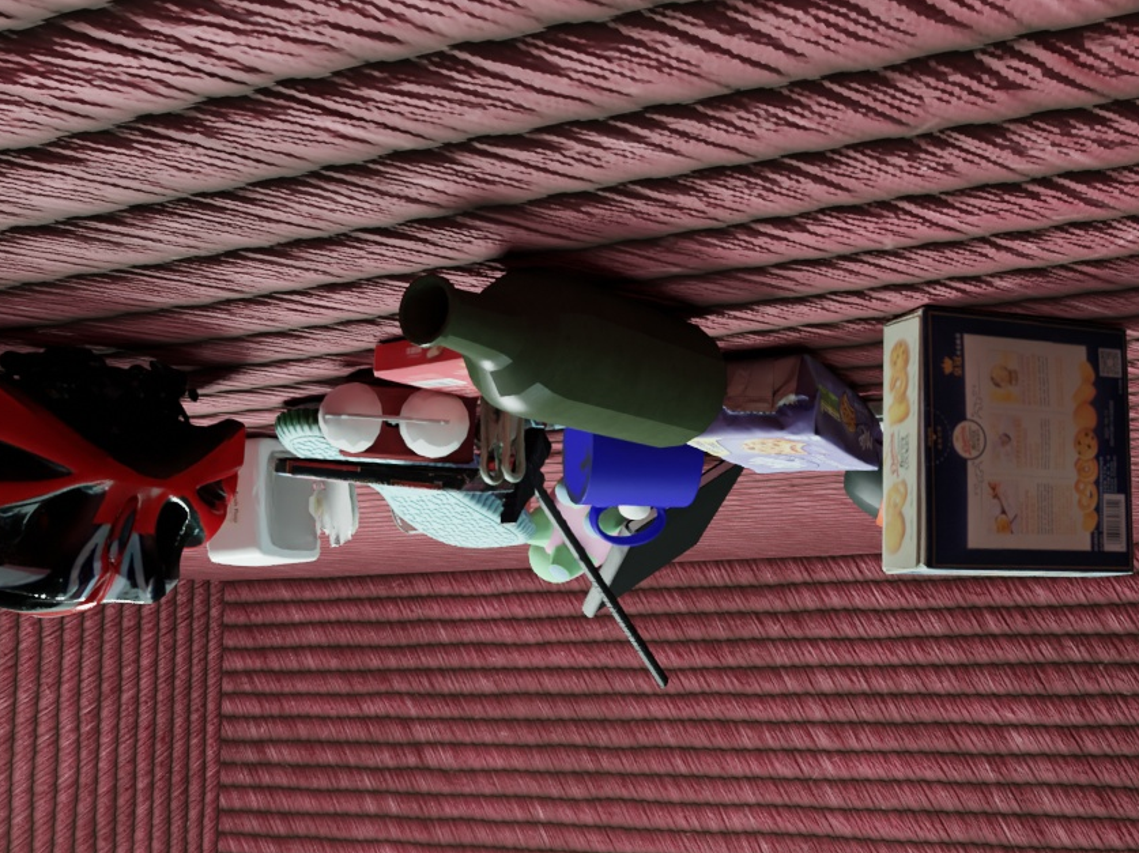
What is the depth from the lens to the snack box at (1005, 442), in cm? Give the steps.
Edge pixels: (1005, 314), (1005, 576)
Real size parallel to the image plane ≈ 14.8 cm
Size in pixels = 576 - 314 = 262 px
Focal length ≈ 1250 px
Distance from the camera = focal length · real size / size in pixels = 1250 · 14.8 / 262 = 70.6 cm
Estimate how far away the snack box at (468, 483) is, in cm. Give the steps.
Edge pixels: (386, 466), (519, 510)
Real size parallel to the image plane ≈ 13.7 cm
Size in pixels = √((519 - 386)² + (510 - 466)²) = 140 px
Distance from the camera = focal length · real size / size in pixels = 1250 · 13.7 / 140 = 122.3 cm
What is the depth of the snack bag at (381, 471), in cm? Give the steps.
Edge pixels: (275, 469), (517, 482)
Real size parallel to the image plane ≈ 16.7 cm
Size in pixels = √((517 - 275)² + (482 - 469)²) = 242 px
Distance from the camera = focal length · real size / size in pixels = 1250 · 16.7 / 242 = 86.3 cm
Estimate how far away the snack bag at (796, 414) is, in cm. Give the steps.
Edge pixels: (688, 443), (881, 437)
Real size parallel to the image plane ≈ 13.1 cm
Size in pixels = √((881 - 688)² + (443 - 437)²) = 193 px
Distance from the camera = focal length · real size / size in pixels = 1250 · 13.1 / 193 = 84.8 cm
